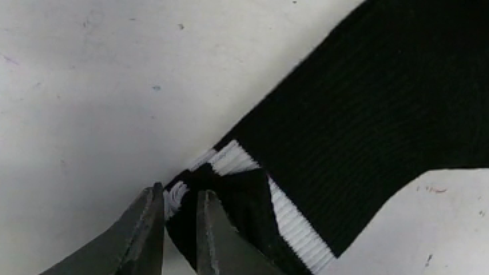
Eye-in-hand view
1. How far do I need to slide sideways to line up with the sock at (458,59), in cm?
right 9.4
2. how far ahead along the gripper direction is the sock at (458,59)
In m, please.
0.054
